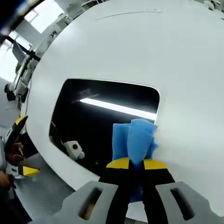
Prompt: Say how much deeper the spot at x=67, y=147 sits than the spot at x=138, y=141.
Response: roughly 8.2 cm

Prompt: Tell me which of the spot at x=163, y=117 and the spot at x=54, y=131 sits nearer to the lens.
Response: the spot at x=163, y=117

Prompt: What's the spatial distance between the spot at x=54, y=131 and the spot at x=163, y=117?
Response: roughly 23.1 cm

